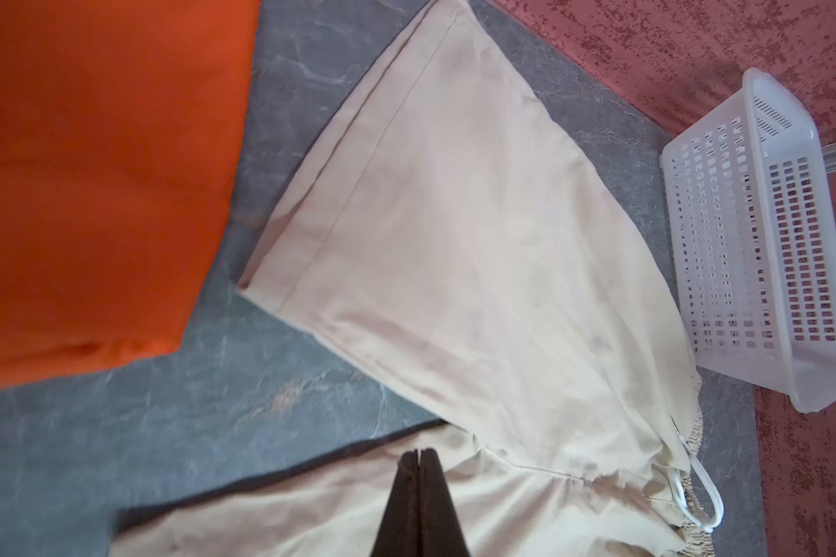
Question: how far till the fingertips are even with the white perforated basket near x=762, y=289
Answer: 232 mm.

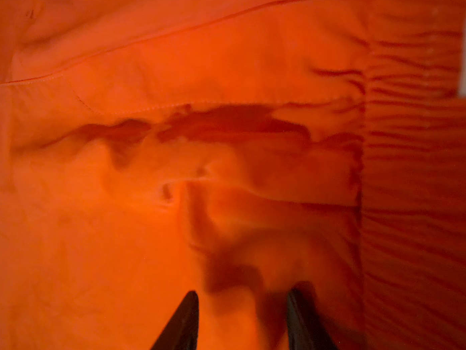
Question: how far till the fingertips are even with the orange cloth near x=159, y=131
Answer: 39 mm.

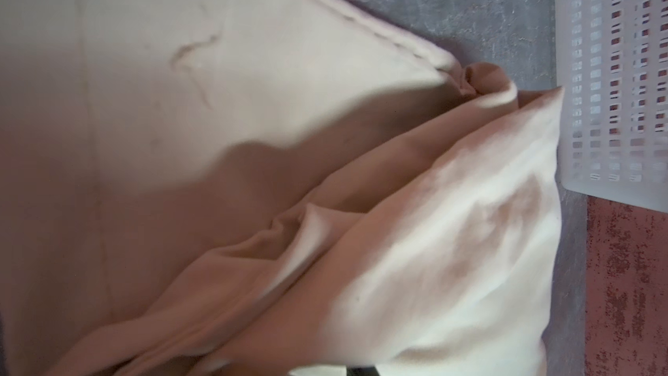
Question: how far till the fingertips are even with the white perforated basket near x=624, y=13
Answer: 209 mm.

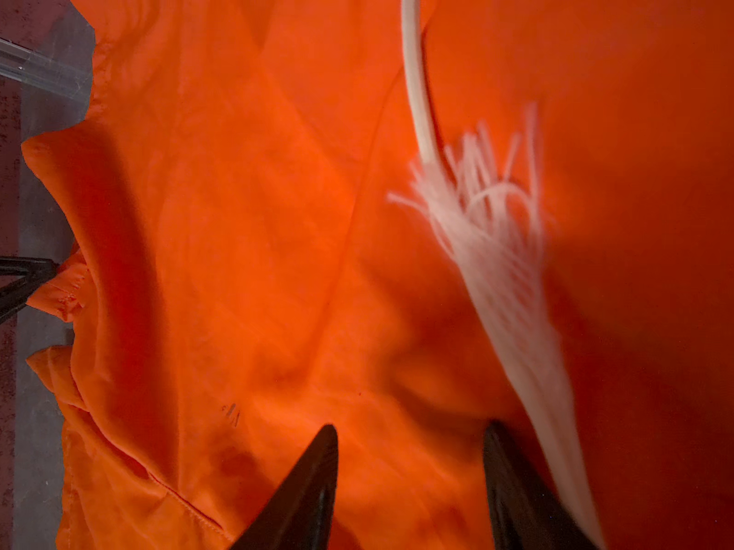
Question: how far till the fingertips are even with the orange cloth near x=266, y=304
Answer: 57 mm.

